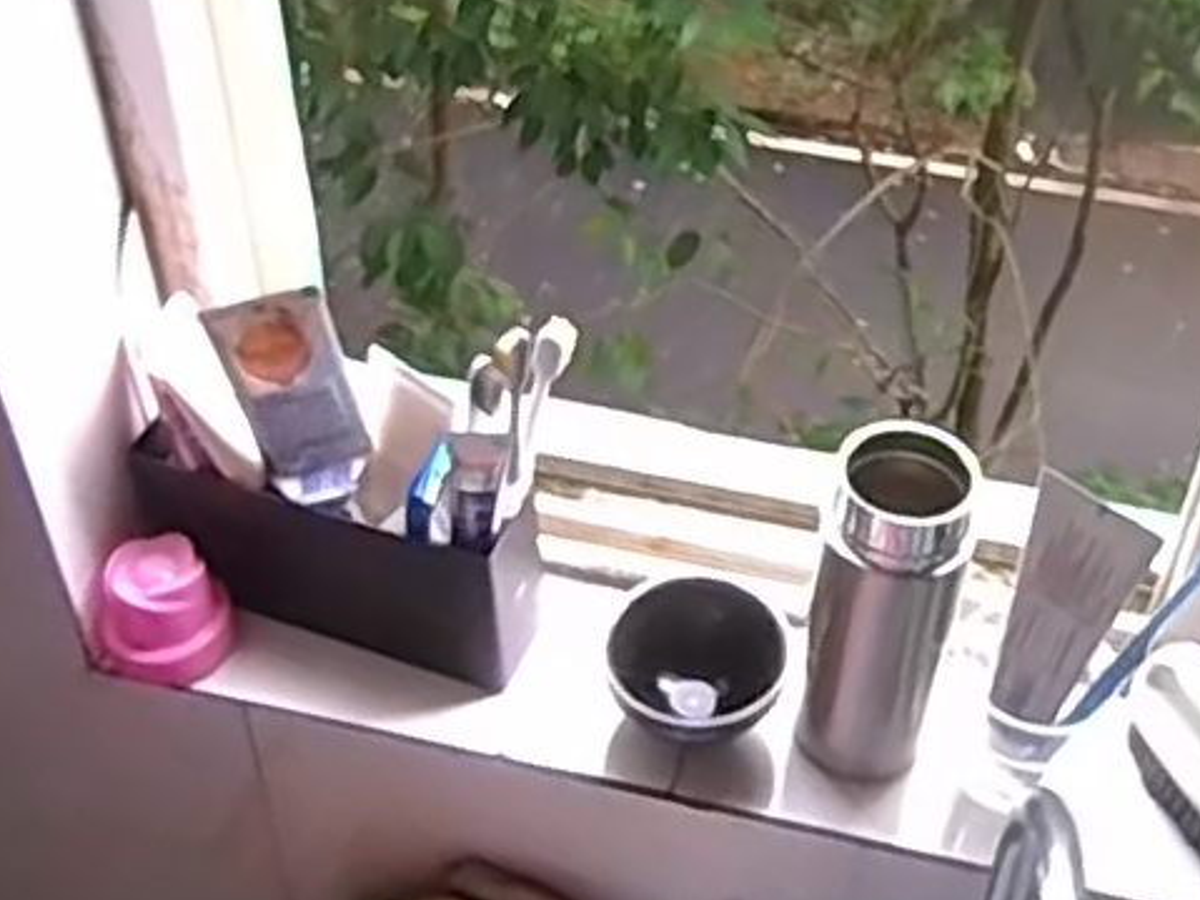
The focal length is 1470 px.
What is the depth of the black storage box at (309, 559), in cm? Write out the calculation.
Edges: (142, 515), (538, 597)
Physical span ≈ 19.7 cm
Span in pixels = sqrt((538 - 142)^2 + (597 - 515)^2) = 404 px
Depth = focal length * physical span / span in pixels = 1470 * 19.7 / 404 = 71.7 cm
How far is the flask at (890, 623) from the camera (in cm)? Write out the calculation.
Edges: (924, 422), (838, 776)
Physical span ≈ 16.2 cm
Span in pixels = sqrt((924 - 838)^2 + (776 - 422)^2) = 364 px
Depth = focal length * physical span / span in pixels = 1470 * 16.2 / 364 = 65.4 cm
